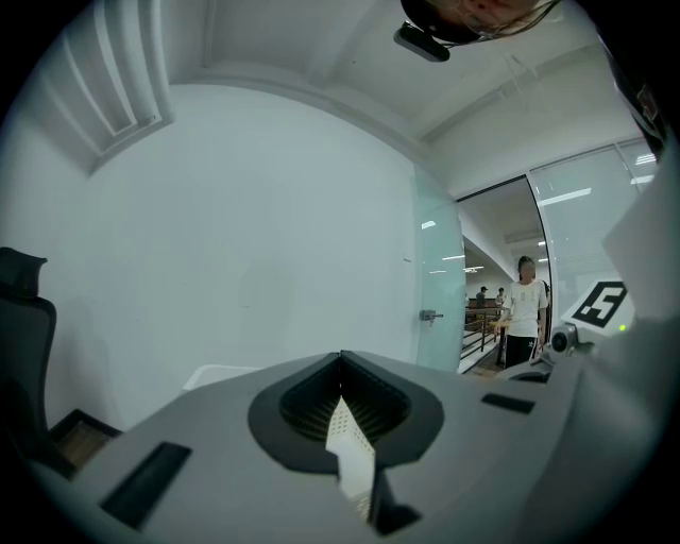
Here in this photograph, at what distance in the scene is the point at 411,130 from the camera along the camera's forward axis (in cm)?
164.8

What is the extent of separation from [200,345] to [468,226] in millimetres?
3547

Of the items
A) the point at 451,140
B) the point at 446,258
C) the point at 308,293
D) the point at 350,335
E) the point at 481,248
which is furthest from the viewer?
the point at 481,248

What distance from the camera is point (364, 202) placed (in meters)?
1.03

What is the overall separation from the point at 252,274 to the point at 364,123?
6.393 ft

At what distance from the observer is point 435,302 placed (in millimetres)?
1270

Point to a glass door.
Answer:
[436,286]

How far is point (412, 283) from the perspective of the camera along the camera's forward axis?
3.926ft

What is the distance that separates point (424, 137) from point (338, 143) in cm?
181.6

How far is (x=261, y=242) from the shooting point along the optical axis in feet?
2.35

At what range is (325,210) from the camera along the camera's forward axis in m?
0.89

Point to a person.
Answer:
(522, 318)

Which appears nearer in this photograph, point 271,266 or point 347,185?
point 271,266

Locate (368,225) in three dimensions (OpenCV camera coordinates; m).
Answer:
(0.184, -0.311, 1.029)

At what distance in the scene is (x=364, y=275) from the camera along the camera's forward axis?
3.234 ft

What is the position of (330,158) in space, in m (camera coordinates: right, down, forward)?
(-0.062, -0.756, 0.933)

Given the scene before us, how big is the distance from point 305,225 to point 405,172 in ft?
3.81

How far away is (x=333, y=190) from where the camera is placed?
92.2cm

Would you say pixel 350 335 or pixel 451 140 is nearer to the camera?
pixel 350 335
